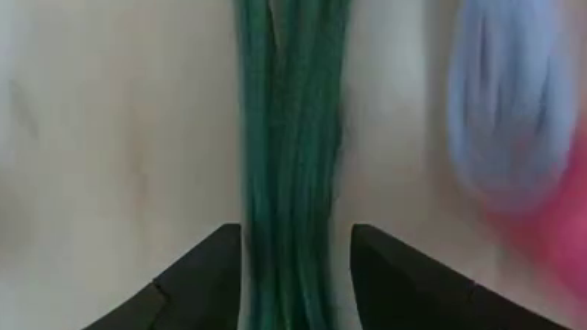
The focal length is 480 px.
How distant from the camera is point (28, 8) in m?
0.116

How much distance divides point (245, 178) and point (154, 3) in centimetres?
4.9

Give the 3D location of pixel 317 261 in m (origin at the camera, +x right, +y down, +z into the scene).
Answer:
(0.006, 0.024, 0.120)

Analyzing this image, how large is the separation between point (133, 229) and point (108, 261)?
12mm

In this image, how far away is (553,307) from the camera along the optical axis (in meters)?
0.122

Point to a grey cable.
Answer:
(503, 97)

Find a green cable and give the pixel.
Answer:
(289, 171)

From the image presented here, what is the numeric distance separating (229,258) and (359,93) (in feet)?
0.173

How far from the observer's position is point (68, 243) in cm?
12.7

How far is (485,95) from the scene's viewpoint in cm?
11.0

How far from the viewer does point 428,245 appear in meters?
0.122

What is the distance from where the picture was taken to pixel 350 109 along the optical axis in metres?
0.117

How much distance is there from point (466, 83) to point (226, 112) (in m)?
0.056

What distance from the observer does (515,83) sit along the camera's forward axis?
0.109 meters

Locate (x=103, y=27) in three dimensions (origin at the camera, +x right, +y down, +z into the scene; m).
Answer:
(-0.047, -0.035, 0.116)

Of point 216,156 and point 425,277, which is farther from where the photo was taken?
point 216,156

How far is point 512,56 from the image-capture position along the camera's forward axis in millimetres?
108

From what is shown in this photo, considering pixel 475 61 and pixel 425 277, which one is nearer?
pixel 425 277

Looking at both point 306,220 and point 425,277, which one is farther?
point 306,220
